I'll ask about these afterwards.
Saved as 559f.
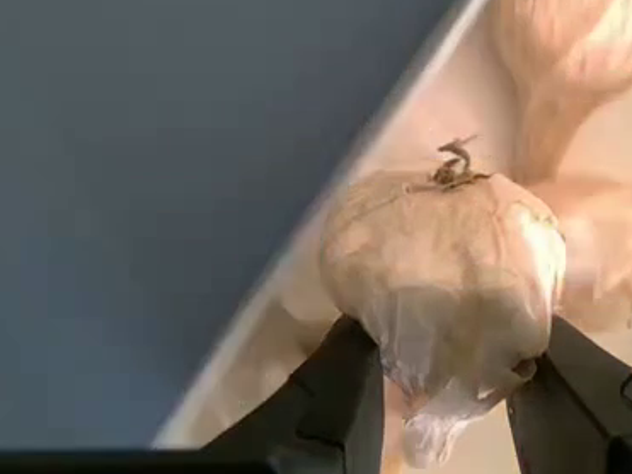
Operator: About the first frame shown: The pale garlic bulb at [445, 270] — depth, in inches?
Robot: 3.1 inches.
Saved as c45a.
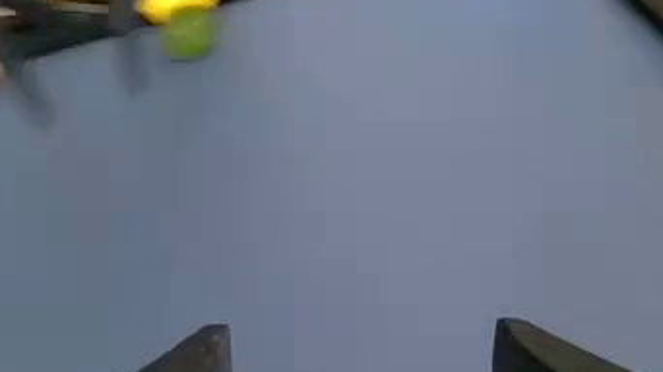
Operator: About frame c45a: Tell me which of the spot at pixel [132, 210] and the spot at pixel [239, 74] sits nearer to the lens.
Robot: The spot at pixel [132, 210].
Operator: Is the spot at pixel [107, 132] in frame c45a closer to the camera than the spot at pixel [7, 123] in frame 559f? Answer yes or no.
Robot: No.
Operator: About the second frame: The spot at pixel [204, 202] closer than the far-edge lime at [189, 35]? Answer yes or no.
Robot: Yes.
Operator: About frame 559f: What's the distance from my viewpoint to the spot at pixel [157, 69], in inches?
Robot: 6.5 inches.
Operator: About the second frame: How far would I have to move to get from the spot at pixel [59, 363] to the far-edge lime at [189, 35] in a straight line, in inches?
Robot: 13.4 inches.
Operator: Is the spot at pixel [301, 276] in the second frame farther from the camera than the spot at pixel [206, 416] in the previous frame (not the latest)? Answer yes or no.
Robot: Yes.
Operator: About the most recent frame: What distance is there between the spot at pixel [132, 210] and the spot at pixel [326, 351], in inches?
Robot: 8.2 inches.
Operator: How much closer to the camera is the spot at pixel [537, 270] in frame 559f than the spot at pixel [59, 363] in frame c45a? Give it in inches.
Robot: 12.6 inches.
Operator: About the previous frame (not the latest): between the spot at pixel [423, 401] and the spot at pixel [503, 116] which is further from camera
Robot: The spot at pixel [503, 116].
